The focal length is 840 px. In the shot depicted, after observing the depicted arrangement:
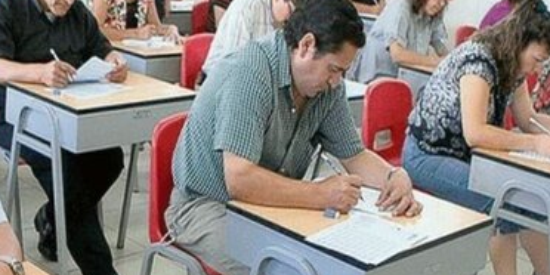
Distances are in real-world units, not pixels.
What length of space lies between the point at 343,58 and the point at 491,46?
99cm

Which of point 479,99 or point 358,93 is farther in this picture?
point 358,93

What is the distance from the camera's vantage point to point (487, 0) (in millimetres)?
6293

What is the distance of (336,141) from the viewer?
252cm

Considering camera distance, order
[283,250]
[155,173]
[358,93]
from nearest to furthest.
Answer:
[283,250] → [155,173] → [358,93]

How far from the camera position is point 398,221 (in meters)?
2.12

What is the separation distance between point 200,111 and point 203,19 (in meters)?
3.89

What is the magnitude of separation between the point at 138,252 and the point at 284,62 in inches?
61.0

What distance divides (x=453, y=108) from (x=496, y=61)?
8.7 inches

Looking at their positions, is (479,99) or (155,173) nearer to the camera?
(155,173)

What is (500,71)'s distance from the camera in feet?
9.98

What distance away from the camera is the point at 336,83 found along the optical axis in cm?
234

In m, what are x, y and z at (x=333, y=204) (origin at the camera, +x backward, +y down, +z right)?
(-2.11, 0.17, 0.14)

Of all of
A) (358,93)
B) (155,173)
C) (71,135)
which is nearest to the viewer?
(155,173)

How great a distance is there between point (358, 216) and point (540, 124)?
1.44 metres

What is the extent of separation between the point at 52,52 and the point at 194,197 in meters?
1.25

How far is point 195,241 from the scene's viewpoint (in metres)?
2.27

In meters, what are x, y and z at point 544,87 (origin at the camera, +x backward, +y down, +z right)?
(-4.16, -0.24, 1.30)

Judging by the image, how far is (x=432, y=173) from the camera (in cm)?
311

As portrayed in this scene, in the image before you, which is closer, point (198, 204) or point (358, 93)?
point (198, 204)

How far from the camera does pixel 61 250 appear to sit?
295 cm

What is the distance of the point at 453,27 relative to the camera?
21.4 feet

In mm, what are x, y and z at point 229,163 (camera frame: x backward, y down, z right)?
(-2138, 66, -115)
